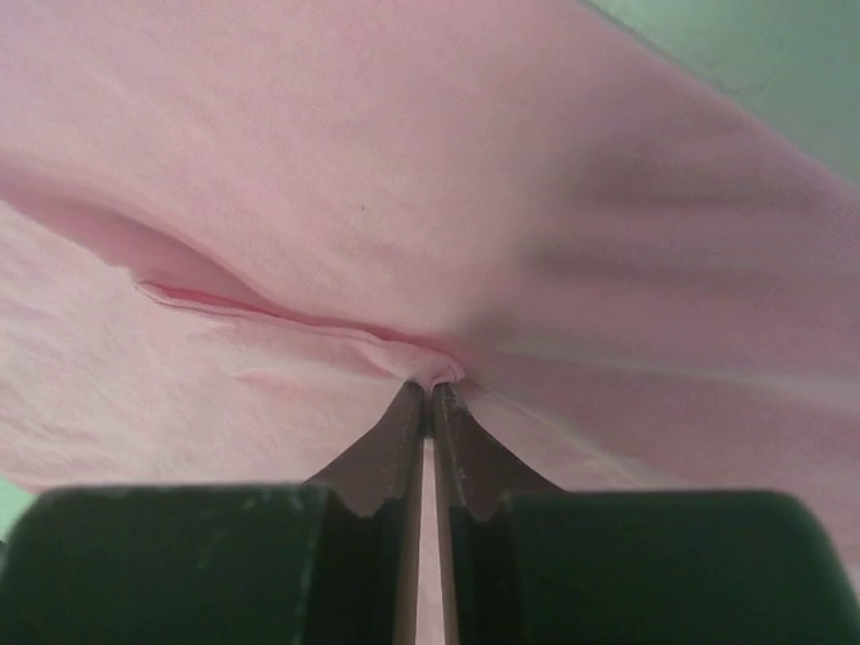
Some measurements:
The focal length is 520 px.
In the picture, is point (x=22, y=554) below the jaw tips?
Yes
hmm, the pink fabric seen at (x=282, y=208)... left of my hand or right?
Left
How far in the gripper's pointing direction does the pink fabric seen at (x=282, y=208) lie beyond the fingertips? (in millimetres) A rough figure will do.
37 mm
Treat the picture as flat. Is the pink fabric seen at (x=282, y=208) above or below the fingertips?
Above
